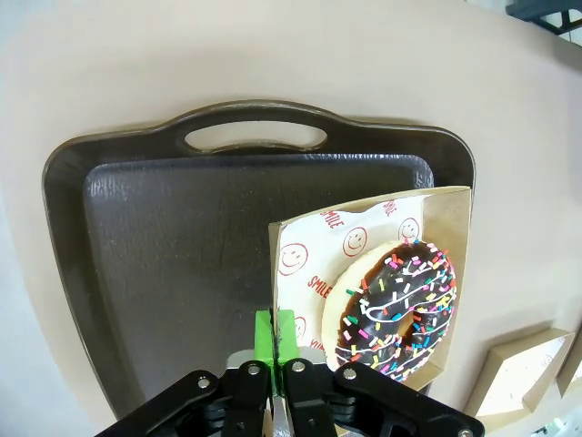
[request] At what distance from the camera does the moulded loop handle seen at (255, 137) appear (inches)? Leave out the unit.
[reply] 8.1
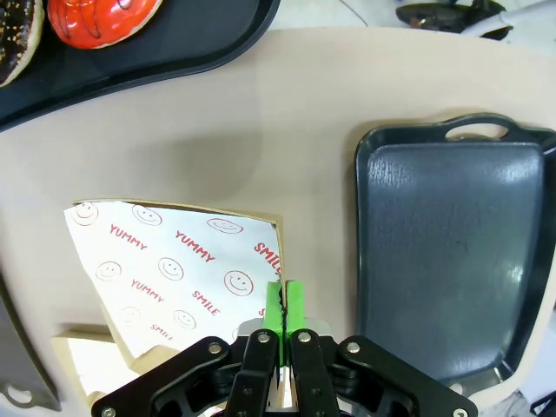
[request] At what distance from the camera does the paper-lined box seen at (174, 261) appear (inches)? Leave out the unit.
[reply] 6.1
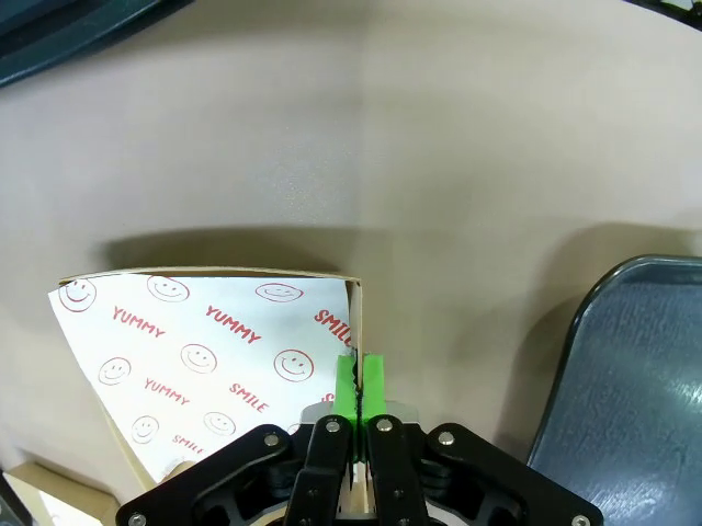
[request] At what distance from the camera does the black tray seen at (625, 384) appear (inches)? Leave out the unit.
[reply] 6.2
